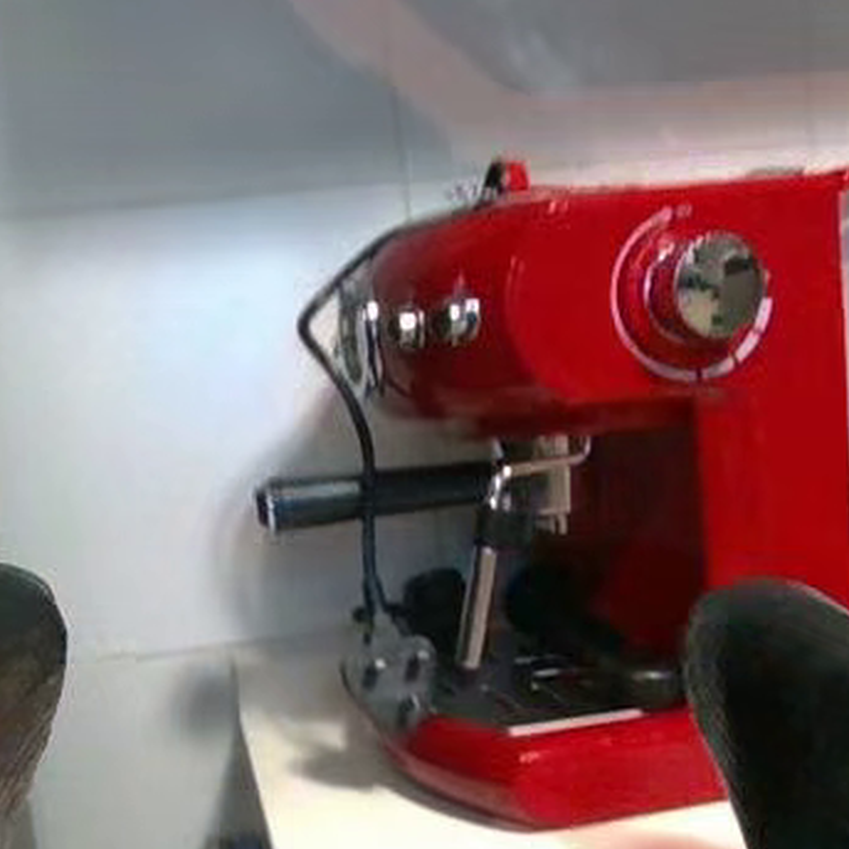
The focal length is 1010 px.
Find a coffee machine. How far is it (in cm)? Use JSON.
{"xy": [679, 364], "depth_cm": 42.9}
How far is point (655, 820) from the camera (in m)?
0.434
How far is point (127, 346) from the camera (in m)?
0.609
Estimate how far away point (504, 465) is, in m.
0.464
